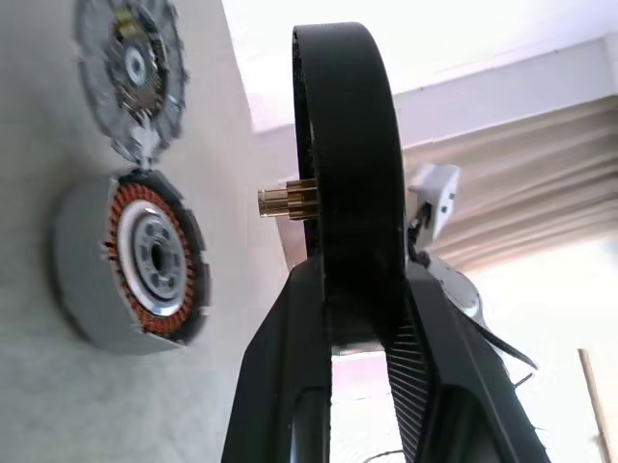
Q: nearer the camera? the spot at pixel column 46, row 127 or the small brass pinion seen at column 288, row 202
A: Should be the small brass pinion seen at column 288, row 202.
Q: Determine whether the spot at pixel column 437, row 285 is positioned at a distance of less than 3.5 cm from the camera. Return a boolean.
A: false
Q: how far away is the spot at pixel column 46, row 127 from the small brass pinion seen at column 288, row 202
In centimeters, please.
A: Approximately 12.5 cm.
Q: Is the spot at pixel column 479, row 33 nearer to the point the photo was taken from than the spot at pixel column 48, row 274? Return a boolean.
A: false
